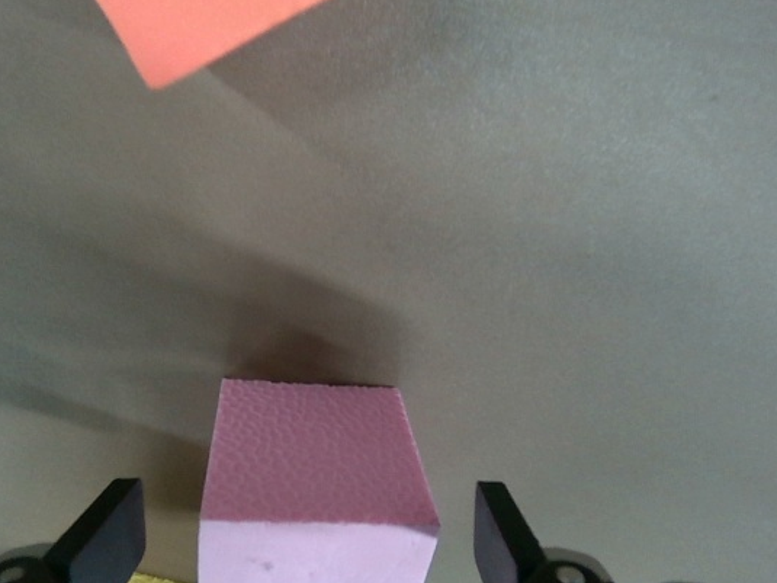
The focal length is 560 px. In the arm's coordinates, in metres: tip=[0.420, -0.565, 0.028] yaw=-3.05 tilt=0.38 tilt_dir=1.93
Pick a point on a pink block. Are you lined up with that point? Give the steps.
Pink block: at (311, 503)
Where the gripper would land: (309, 512)
Offset right in the picture ≈ 0.000 m
Offset up in the picture ≈ 0.020 m
Picture right, in the arm's axes = (cos(yaw), sin(yaw)) = (cos(-3.05), sin(-3.05)) = (-0.996, -0.091)
Picture up, in the arm's axes = (-sin(yaw), cos(yaw)) = (0.091, -0.996)
Move = offset right · picture right + offset up · picture up = 0.000 · (-0.996, -0.091) + 0.020 · (0.091, -0.996) = (0.002, -0.020) m
Target = tip + move = (0.420, -0.565) + (0.002, -0.020) = (0.422, -0.585) m
Distance to move = √(0.002² + (-0.020)²) = 0.02010 m
Lined up (within 0.02 m)? 0.02010 ≥ 0.02, so no
